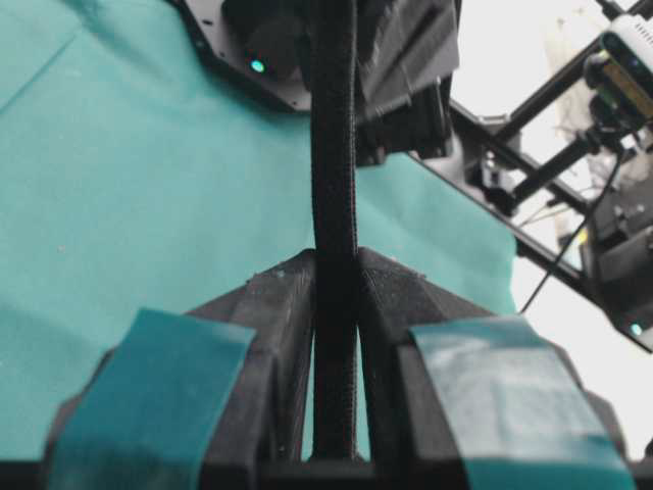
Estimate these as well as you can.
Does the surface at x=103, y=322 lie beyond 50 cm of the camera? Return a boolean.
false
The surface at x=542, y=266 or the surface at x=183, y=275: which one is farther away from the camera?
Out of the surface at x=542, y=266 and the surface at x=183, y=275, the one further from the camera is the surface at x=542, y=266.
How far away does the surface at x=109, y=96 sit from the point where this was shot? Roughly is fine.
From the lens, the surface at x=109, y=96 is about 49 cm away.
The surface at x=103, y=322 from the surface at x=183, y=275, distance? Roughly is fine.
Straight-line distance, the surface at x=103, y=322 to the surface at x=183, y=275: 7 cm.
